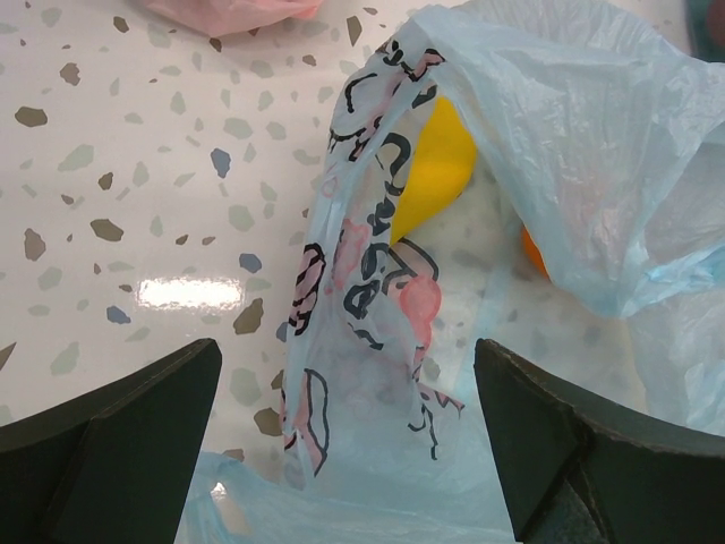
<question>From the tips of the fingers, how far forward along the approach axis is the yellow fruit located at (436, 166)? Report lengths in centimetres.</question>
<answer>The forward offset of the yellow fruit located at (436, 166) from the gripper's fingertips along the gripper's pointing direction is 16.5 cm.</answer>
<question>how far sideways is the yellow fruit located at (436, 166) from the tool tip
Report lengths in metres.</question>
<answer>Measured left/right from the fingertips, the yellow fruit located at (436, 166) sits 0.053 m right.</answer>
